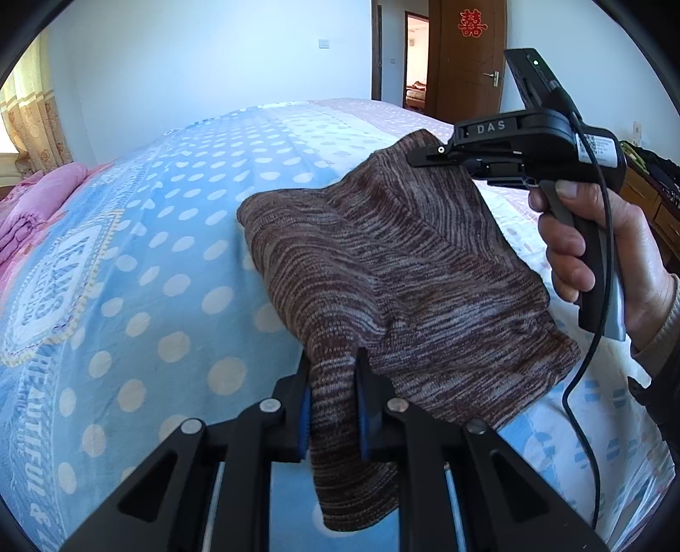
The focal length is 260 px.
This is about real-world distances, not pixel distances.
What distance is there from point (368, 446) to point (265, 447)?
0.029m

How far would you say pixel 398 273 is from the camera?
0.173 meters

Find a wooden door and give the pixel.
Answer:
(468, 60)

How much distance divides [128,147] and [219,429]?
91.53 inches

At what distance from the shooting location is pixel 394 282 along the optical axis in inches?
6.59

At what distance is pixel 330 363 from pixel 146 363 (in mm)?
162

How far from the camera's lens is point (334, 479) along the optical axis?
88 millimetres

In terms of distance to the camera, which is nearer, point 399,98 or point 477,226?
point 477,226

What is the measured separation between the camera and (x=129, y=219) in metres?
0.317

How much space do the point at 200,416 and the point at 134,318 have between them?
0.131m

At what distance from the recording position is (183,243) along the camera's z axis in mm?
270

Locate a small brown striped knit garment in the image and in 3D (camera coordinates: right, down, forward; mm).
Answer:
[383, 272], at (34, -11, 172)

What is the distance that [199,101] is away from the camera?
137.9cm

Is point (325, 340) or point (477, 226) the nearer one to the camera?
point (325, 340)

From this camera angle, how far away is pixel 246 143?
50.8 centimetres

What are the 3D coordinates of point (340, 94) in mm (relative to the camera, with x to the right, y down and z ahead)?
(72, -1644, 1736)

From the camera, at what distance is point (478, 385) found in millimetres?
124

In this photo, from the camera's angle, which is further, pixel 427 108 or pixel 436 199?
pixel 427 108

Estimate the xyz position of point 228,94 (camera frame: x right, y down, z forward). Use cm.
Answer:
(-78.4, -147.5, 143.4)
